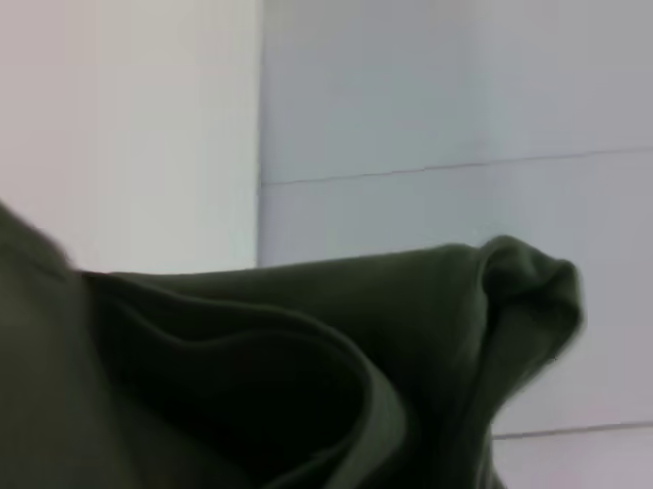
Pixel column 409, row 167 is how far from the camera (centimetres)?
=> The depth is 82.7 cm.
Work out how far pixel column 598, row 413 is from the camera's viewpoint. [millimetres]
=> I'd say 675 mm.
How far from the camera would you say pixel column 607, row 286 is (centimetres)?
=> Looks like 73.0 cm.
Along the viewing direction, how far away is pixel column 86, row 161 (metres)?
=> It's roughly 0.283 m from the lens.
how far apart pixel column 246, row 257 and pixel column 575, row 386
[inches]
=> Around 15.3 in, point to point.
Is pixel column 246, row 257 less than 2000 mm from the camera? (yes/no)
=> Yes
